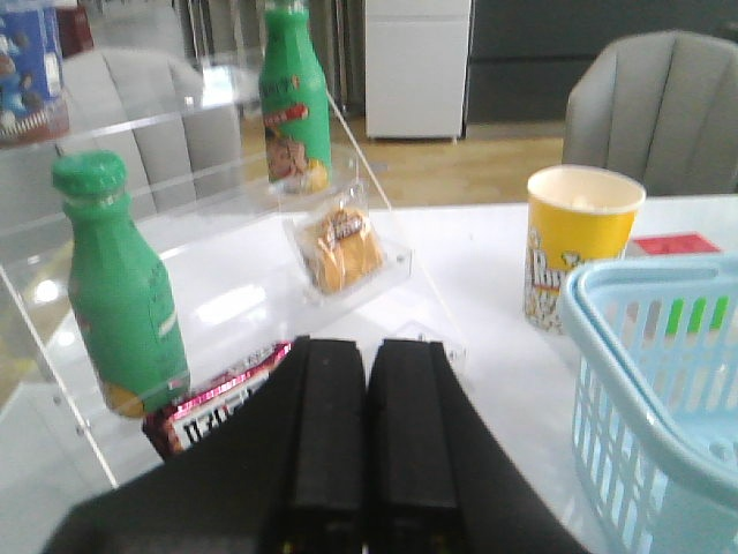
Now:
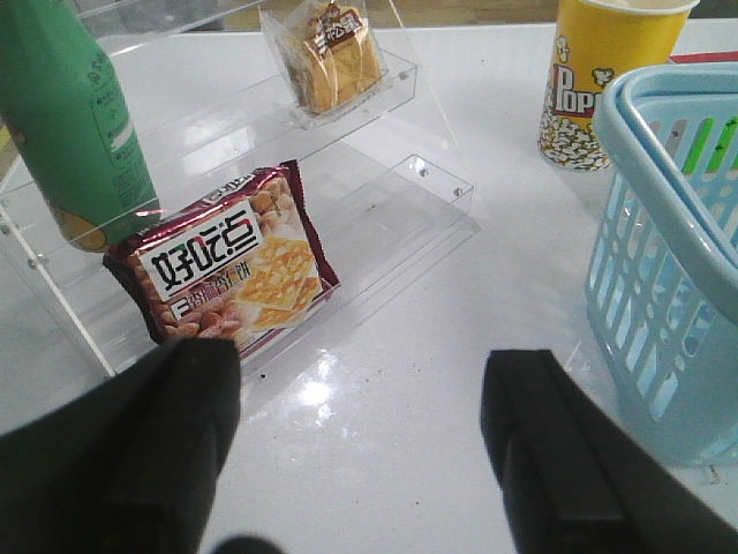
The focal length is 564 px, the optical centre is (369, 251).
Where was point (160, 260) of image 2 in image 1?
[190, 426]
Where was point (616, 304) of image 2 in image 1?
[597, 461]
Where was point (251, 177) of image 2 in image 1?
[271, 351]
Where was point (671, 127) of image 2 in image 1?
[626, 309]
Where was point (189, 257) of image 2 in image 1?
[215, 423]
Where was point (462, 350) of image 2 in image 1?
hidden
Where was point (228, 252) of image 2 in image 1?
hidden
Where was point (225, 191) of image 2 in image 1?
[248, 363]
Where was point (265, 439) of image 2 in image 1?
out of view
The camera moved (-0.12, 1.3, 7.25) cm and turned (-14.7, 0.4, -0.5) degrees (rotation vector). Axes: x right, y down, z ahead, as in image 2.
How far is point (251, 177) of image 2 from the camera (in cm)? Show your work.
Match in image 1: (271, 351)
Lens distortion: small
Corrected for the turn = (271, 351) rotated by (14.7, -0.4, 0.5) degrees = (268, 204)
Parallax in y = 204 - 177 = 27 px
Pixels from centre = 204 - 251 = -47 px
Depth = (focal length * move down - pixels from centre * move ahead) / parallax = (564 * 1.3 - (-47) * 7.25) / 27 = (733.2 - (-340.75)) / 27 = 1073.95 / 27 = 39.8 cm
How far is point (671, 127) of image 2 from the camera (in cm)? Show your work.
Match in image 1: (626, 309)
Lens distortion: small
Corrected for the turn = (626, 309) rotated by (14.7, -0.4, 0.5) degrees = (623, 166)
Parallax in x = 623 - 671 = -48 px
Pixels from centre = 623 - 369 = 254 px
Depth = (focal length * move right - pixels from centre * move ahead) / parallax = (564 * (-0.12) - 254 * 7.25) / (-48) = (-67.68 - 1841.5) / (-48) = -1909.18 / (-48) = 39.8 cm
